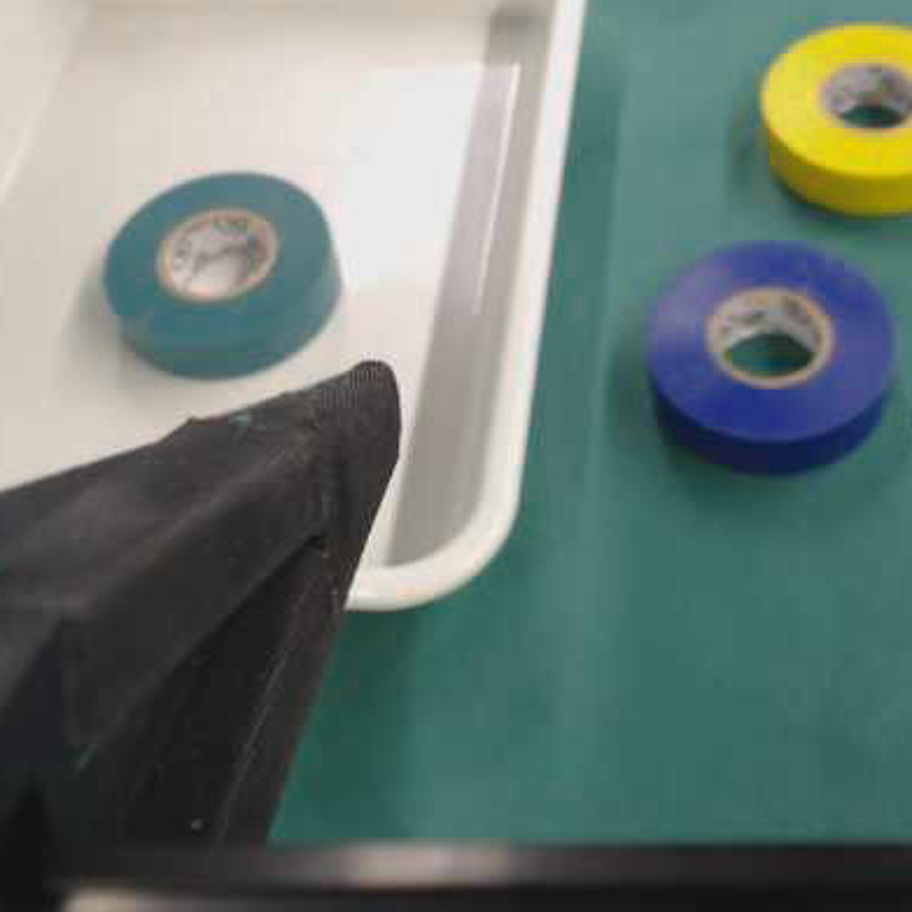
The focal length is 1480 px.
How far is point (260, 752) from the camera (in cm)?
12.8
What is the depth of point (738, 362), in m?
0.456
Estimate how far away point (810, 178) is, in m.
0.491
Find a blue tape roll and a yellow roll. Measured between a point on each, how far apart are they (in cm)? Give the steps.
Blue tape roll: at (759, 423), depth ≈ 42.4 cm
Yellow roll: at (873, 108), depth ≈ 52.3 cm
Gap in the image plane ≈ 11.6 cm
Depth gap = 52.3 − 42.4 = 9.9 cm
Straight-line distance = √(gap in the image plane² + depth gap²) = √(11.6² + 9.9²) = 15.3 cm
